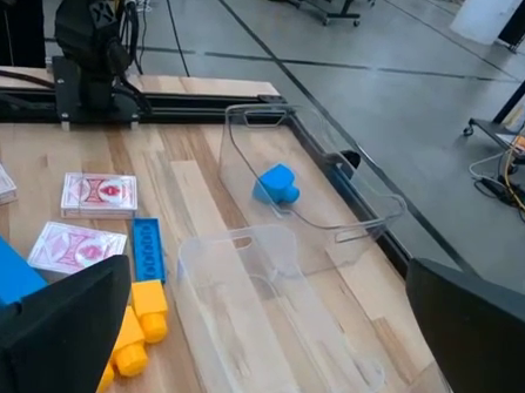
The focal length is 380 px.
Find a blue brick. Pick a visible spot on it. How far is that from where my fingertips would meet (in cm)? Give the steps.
Where the fingertips would meet: at (271, 272), depth ≈ 10.9 cm
Blue brick: at (147, 236), depth ≈ 46.8 cm
Ahead = object depth − fingertip depth = 46.8 − 10.9 = 35.9 cm
Right of the fingertips ≈ -11.7 cm
Down from the fingertips ≈ 1.8 cm
Straight-line distance = √(ahead² + right² + down²) = √(35.9² + (-11.7)² + 1.8²) = 37.8 cm
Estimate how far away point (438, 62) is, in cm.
448.6
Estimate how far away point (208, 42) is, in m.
3.36
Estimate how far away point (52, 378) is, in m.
0.07
